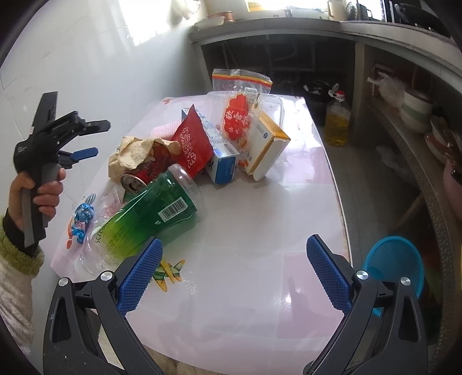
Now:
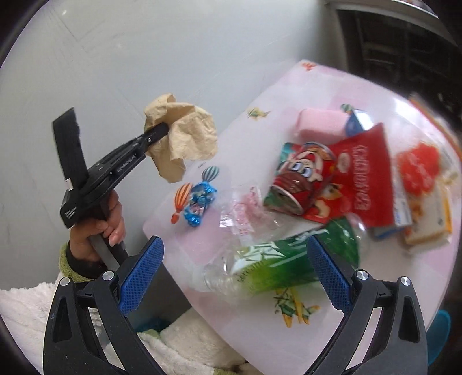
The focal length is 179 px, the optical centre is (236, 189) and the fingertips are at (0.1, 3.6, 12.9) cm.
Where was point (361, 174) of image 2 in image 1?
[186, 144]
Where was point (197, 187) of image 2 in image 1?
[78, 207]
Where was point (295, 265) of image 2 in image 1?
[136, 211]
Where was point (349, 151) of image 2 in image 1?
[179, 137]
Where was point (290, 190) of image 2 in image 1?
[131, 173]
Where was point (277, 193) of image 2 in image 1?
[128, 185]
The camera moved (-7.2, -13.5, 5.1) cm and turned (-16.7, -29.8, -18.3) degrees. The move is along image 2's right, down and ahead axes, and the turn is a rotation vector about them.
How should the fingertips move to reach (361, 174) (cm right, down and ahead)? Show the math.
Same point in image 1: (186, 144)
Lens distortion: significant, but it mostly cancels in the depth
With the camera's turn undone = (186, 144) rotated by (16.7, 29.8, 18.3) degrees = (309, 81)
Shift in y = 81 - 174 = -93 px
Pixels from centre = 81 - 189 = -108 px
Depth = (focal length × move down - pixels from centre × move ahead) / shift = (179 × (-13.5) - (-108) × 5.1) / (-93) = (-2416.5 - (-550.8)) / (-93) = -1865.7 / (-93) = 20.1 cm
Right of the camera ≈ 17.2 cm
Down from the camera ≈ -2.0 cm
From the fingertips = (right, down, depth) - fingertips = (17.2, -2.0, 20.1) - (0.1, 3.6, 12.9) = (17.1, -5.6, 7.2) cm
Would closing now pinch that exact spot? no
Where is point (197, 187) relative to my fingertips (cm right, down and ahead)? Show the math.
Same point in image 1: (78, 207)
Lens distortion: too large to triangulate
Depth by eye ≈ 32.9 cm
Right of the camera = (x - centre x) × depth / focal length = (197 - 236) × 32.9 / 179 = -7.2 cm
Down from the camera = (y - centre y) × depth / focal length = (187 - 189) × 32.9 / 179 = -0.4 cm
From the fingertips = (right, down, depth) - fingertips = (-7.2, -0.4, 32.9) - (0.1, 3.6, 12.9) = (-7.3, -4.0, 20.0) cm
Would closing now pinch that exact spot? no
